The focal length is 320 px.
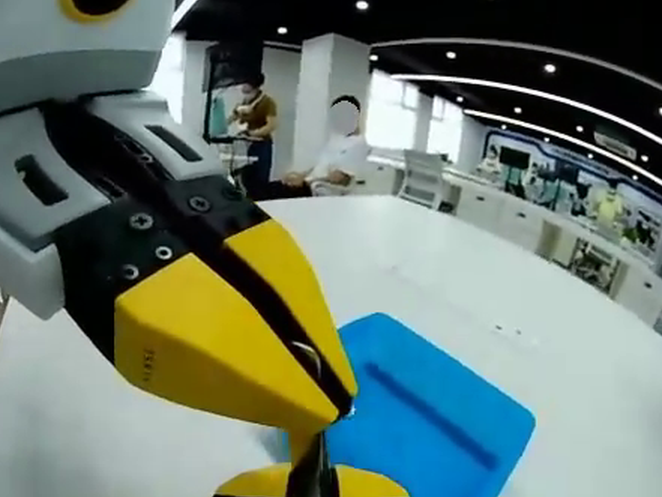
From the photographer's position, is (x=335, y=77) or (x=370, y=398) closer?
(x=370, y=398)

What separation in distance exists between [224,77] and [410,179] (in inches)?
72.27

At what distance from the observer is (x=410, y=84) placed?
196.93 inches

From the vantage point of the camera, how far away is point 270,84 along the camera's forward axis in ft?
13.52

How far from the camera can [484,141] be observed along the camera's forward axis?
562.6cm

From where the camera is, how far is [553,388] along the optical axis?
282 millimetres

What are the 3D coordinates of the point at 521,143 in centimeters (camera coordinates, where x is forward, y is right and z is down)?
(498.4, 354.7, -213.9)

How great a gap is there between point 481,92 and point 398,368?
5.87m

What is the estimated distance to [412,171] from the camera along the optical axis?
2.84 meters

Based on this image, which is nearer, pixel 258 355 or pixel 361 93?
pixel 258 355

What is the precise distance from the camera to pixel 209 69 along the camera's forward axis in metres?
1.76

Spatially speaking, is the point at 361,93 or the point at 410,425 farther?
the point at 361,93

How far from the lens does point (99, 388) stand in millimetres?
204

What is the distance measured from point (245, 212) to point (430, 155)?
113.26 inches

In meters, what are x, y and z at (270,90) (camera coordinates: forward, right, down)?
(4.145, -0.808, -2.320)

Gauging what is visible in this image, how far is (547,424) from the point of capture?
23.1 centimetres

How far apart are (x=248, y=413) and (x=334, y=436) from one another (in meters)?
0.15

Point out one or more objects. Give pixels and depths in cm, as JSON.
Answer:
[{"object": "blue container", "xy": [428, 422], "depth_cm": 22.8}]
